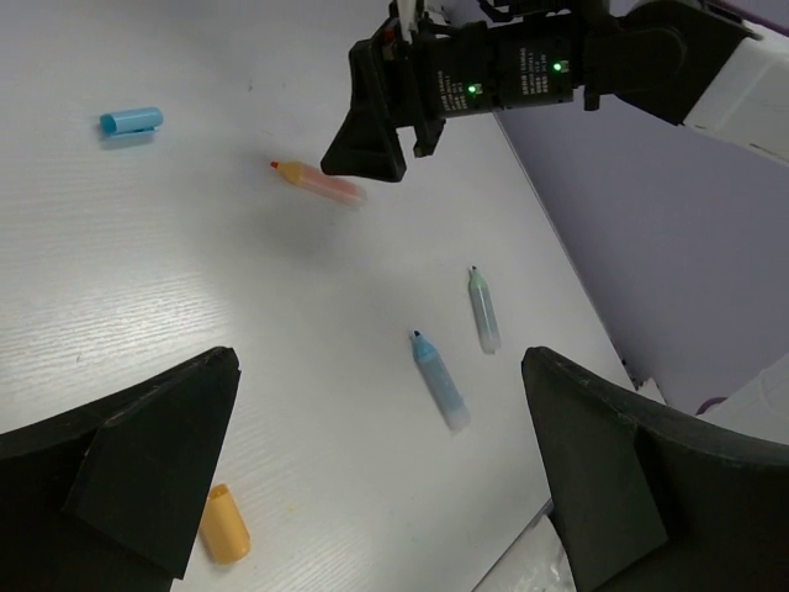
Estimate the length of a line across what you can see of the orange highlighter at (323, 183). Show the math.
True size ≈ 10.5 cm
Edge pixels: (271, 163), (365, 200)
Apparent size = sqrt((365 - 271)^2 + (200 - 163)^2) = 101 px
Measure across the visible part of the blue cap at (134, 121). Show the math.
True size ≈ 4.2 cm
Edge pixels: (102, 127), (161, 118)
Apparent size = sqrt((161 - 102)^2 + (127 - 118)^2) = 60 px
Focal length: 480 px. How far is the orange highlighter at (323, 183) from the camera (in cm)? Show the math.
Distance from the camera = focal length * true size / apparent size = 480 * 10.5 / 101 = 49.9 cm
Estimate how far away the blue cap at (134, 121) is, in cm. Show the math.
Distance from the camera = focal length * true size / apparent size = 480 * 4.2 / 60 = 33.6 cm
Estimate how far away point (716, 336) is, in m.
0.70
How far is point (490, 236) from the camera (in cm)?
64.0
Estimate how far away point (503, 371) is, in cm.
54.7
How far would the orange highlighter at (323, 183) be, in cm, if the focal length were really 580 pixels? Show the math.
Distance from the camera = focal length * true size / apparent size = 580 * 10.5 / 101 = 60.3 cm
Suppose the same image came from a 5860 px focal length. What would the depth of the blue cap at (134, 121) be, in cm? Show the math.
Distance from the camera = focal length * true size / apparent size = 5860 * 4.2 / 60 = 410.2 cm
